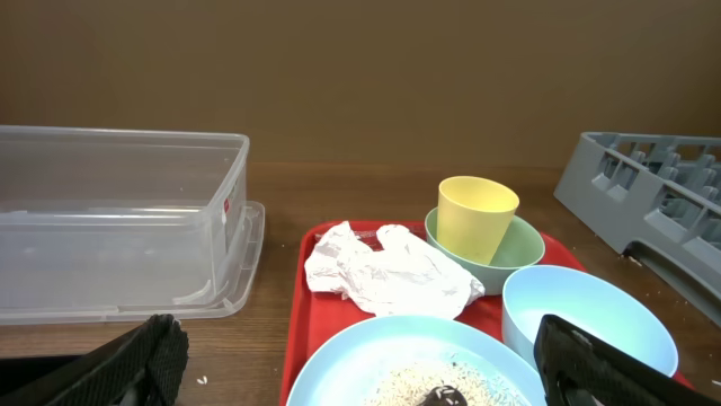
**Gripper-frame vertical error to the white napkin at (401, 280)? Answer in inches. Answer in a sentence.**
Move the gripper 5.5 in down.

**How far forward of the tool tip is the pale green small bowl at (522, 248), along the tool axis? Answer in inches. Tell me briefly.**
Something like 9.8 in.

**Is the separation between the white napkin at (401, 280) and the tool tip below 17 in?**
Yes

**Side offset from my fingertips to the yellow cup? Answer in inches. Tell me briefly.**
Probably 4.0 in right.

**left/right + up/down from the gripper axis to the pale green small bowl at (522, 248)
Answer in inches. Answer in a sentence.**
Go 6.5 in right and 5.3 in down.

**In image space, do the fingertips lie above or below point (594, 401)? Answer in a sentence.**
In the picture, the fingertips are above point (594, 401).

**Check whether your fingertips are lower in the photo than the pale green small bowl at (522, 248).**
Yes.

